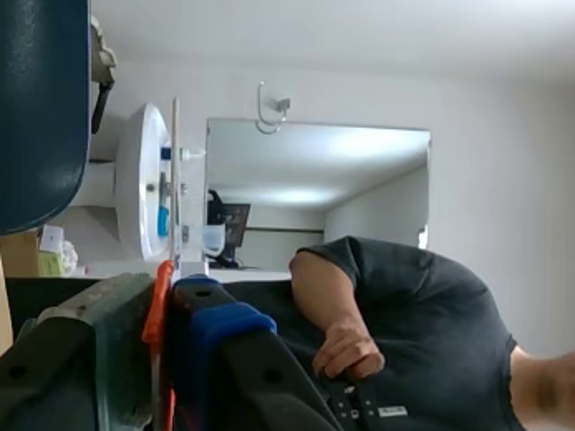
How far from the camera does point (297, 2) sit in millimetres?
2112

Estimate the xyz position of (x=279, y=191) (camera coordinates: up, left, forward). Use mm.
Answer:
(108, 44, 3098)

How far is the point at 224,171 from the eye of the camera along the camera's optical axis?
292.8 cm

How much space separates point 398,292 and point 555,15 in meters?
1.395

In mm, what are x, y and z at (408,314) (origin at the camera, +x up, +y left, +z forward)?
(-172, -208, 1138)

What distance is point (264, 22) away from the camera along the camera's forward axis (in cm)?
225.5

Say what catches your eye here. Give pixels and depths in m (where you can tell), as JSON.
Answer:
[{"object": "disc", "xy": [166, 370]}, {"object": "person", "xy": [416, 355], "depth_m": 1.103}]

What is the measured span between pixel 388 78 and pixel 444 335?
1.726 m

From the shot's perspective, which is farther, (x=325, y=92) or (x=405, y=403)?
(x=325, y=92)

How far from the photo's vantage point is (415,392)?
1.088m

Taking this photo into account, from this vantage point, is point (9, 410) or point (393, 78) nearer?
point (9, 410)

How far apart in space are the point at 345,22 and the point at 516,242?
1.102 m

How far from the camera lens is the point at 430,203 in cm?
264.0

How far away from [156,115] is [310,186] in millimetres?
943

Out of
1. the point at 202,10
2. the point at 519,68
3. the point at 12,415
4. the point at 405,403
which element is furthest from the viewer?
the point at 519,68

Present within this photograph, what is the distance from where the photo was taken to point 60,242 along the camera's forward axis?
208.7 cm

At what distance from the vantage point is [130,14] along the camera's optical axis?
2.223 meters

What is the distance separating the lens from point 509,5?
2084mm
